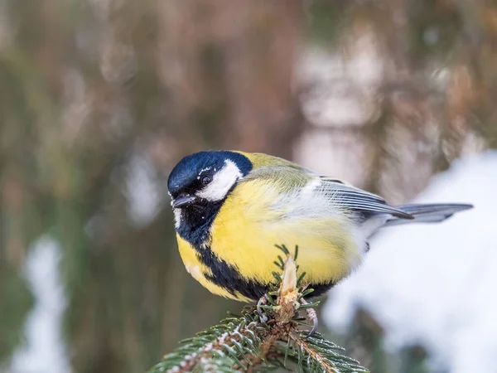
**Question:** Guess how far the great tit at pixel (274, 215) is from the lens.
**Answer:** About 33.0 centimeters.

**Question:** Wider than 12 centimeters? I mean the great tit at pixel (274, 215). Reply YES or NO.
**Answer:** NO

